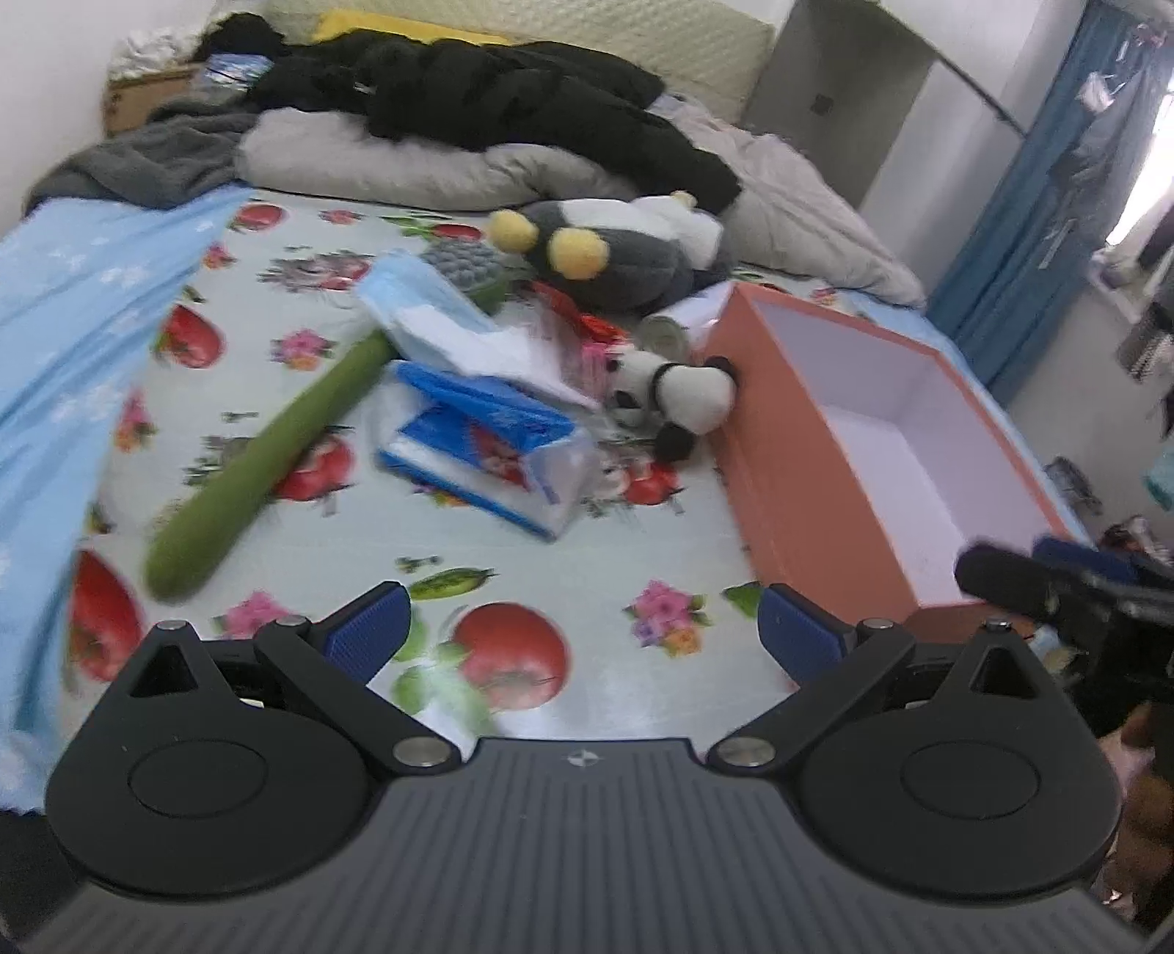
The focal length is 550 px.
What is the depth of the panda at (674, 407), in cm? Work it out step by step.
Real size: about 10.9 cm
Opposite edges: (605, 400), (728, 413)
Size in pixels = sqrt((728 - 605)^2 + (413 - 400)^2) = 124 px
Distance from the camera = focal length * real size / size in pixels = 550 * 10.9 / 124 = 48.3 cm
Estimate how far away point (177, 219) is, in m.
0.506
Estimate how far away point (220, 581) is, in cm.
27.4
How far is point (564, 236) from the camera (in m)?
0.495
